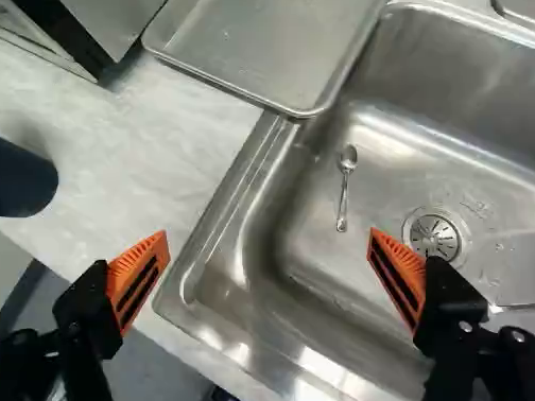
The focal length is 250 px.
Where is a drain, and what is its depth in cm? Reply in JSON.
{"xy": [433, 233], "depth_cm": 42.0}
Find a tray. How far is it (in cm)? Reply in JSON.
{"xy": [271, 19], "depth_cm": 28.8}
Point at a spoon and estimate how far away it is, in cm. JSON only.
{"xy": [348, 156], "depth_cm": 44.5}
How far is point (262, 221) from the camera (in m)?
0.241
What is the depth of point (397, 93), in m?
0.397
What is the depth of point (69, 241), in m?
0.249
